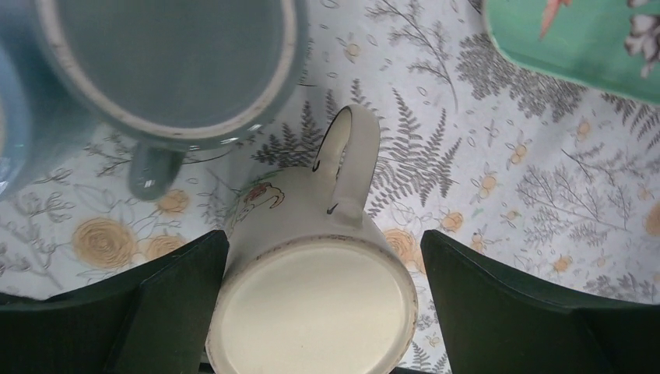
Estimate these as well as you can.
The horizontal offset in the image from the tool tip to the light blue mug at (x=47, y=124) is 117 millimetres to the left.
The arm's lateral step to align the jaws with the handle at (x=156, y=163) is 79 millimetres to the left.
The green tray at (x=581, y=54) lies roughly 253 millimetres from the fingertips.
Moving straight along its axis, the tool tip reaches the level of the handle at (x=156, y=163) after 28 millimetres.
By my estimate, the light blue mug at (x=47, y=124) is 139 millimetres from the camera.
